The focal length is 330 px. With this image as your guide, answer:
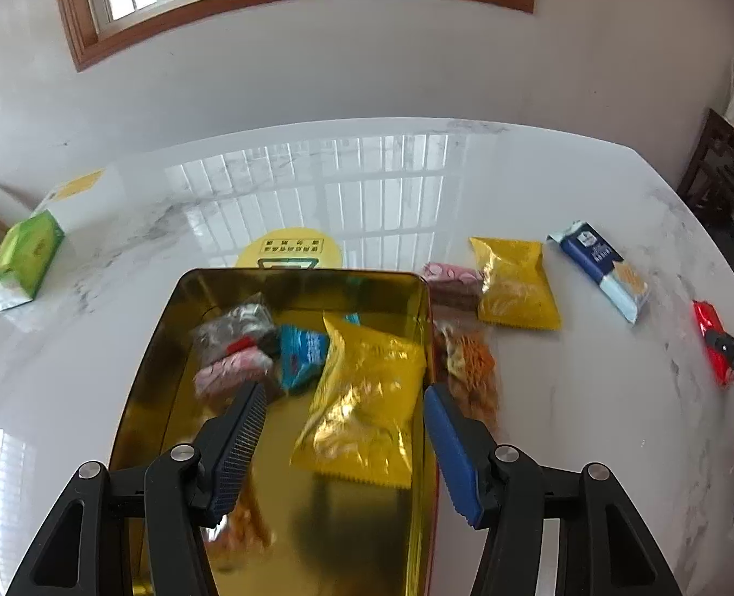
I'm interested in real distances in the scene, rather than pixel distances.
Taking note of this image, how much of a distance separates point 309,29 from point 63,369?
101.1 cm

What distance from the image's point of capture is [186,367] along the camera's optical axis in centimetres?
21.7

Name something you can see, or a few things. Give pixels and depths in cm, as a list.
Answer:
- yellow sticker (290, 251): 29.7 cm
- teal packet (301, 354): 20.8 cm
- gold tin (152, 367): 17.9 cm
- yellow snack packet (369, 400): 18.1 cm
- pink packet (450, 283): 23.3 cm
- orange snack bag (469, 367): 20.3 cm

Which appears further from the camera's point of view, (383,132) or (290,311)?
(383,132)

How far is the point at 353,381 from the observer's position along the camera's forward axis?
0.183 m

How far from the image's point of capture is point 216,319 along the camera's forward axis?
0.706ft

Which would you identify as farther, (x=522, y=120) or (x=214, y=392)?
(x=522, y=120)

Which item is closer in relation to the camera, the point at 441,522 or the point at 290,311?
the point at 441,522

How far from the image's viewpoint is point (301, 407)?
209mm

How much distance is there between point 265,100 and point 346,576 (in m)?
1.125

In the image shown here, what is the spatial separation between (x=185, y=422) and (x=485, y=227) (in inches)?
12.42

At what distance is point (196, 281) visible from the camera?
219 millimetres

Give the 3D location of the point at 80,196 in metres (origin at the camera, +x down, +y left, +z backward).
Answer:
(-0.183, 0.501, -0.407)

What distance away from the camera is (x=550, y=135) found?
47.8 centimetres

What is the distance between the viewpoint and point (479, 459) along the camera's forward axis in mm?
72

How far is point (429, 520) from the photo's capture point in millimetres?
131

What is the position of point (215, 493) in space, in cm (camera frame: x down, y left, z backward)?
(4.6, 3.4, -6.2)

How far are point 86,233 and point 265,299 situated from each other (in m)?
0.350
